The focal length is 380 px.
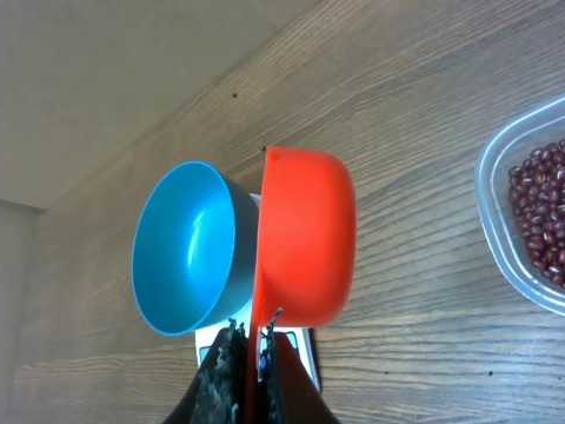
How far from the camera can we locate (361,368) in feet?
1.073

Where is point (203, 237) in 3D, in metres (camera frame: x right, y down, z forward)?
(-0.092, 0.029, 0.439)

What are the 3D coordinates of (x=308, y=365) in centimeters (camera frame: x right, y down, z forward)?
(2.3, 13.7, 34.2)

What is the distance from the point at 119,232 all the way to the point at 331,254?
0.634 m

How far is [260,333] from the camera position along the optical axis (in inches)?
3.58

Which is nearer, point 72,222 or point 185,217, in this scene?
point 185,217

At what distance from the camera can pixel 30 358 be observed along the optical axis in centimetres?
80.8

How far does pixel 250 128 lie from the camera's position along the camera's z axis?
1.605 feet

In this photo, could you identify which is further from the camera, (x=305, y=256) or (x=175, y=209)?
(x=175, y=209)

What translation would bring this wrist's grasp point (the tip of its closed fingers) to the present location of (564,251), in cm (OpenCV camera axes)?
(16.3, -1.2, 12.5)

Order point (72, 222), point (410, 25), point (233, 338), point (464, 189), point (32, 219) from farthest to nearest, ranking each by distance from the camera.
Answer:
1. point (32, 219)
2. point (72, 222)
3. point (410, 25)
4. point (464, 189)
5. point (233, 338)

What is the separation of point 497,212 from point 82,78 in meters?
0.542

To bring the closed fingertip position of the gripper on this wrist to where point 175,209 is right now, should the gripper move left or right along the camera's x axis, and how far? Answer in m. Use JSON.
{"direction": "left", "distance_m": 0.116}

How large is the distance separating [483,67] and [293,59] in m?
0.221

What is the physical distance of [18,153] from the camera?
683 millimetres

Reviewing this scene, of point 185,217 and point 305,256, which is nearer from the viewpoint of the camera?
point 305,256

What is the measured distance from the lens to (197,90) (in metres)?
0.583

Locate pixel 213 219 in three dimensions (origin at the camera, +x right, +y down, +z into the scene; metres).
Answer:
(-0.078, 0.009, 0.431)

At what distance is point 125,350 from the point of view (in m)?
0.568

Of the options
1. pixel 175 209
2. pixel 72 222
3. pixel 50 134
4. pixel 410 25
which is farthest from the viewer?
pixel 72 222

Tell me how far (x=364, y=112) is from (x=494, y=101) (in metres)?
0.115

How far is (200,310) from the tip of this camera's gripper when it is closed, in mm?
318

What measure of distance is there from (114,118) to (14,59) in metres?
0.165

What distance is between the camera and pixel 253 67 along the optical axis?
51.1 centimetres

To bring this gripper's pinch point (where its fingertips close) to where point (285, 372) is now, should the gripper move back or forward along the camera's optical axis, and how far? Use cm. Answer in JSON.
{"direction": "back", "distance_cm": 2.5}

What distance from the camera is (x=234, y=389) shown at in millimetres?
66

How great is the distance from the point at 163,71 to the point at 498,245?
485mm
